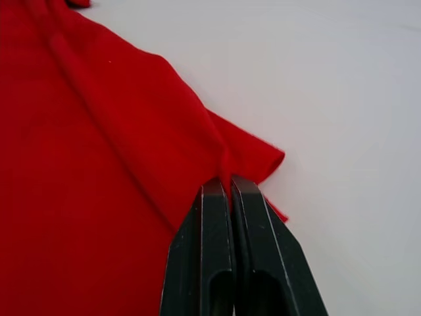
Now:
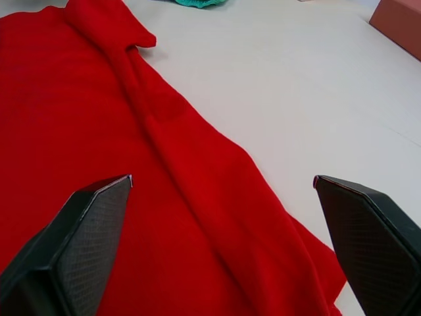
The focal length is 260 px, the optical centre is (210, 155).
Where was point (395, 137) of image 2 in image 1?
[361, 39]
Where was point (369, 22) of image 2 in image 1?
out of view
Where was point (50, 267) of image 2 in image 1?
on the gripper
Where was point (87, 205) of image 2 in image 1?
on the gripper
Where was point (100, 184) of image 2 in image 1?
on the gripper
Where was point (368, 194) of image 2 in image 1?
on the gripper
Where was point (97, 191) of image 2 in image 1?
on the gripper
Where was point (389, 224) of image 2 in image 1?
on the gripper
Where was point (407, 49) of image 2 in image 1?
out of view
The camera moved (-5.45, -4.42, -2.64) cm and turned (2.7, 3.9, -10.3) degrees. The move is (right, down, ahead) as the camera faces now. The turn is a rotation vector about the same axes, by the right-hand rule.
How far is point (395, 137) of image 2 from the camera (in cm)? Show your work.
Match in image 1: (361, 39)
Lens distortion: small
With the camera's turn undone = (361, 39) rotated by (-2.7, -3.9, 10.3) degrees = (352, 83)
Shift in y = 83 - 137 = -54 px
Pixels from centre = 83 - 155 = -72 px
Depth = (focal length × move down - pixels from centre × move ahead) / shift = (260 × (-4.42) - (-72) × (-2.64)) / (-54) = (-1149.2 - 190.08) / (-54) = -1339.28 / (-54) = 24.8 cm
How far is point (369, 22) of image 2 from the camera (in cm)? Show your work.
Match in image 1: out of view, so can't triangulate
Estimated depth ≈ 48.7 cm
